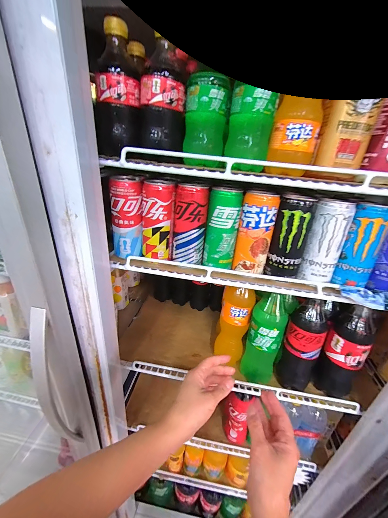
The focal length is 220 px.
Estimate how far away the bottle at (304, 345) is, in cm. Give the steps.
Edges: (316, 299), (289, 389)
Actual size ≈ 20.6 cm
Size in the image = √((316 − 289)² + (389 − 299)²) = 94 px
Distance from the camera = focal length × actual size / size in the image = 220 × 20.6 / 94 = 48.2 cm
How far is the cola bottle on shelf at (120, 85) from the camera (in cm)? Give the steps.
Edges: (117, 16), (117, 157)
Actual size ≈ 19.9 cm
Size in the image = 157 − 16 = 141 px
Distance from the camera = focal length × actual size / size in the image = 220 × 19.9 / 141 = 31.0 cm
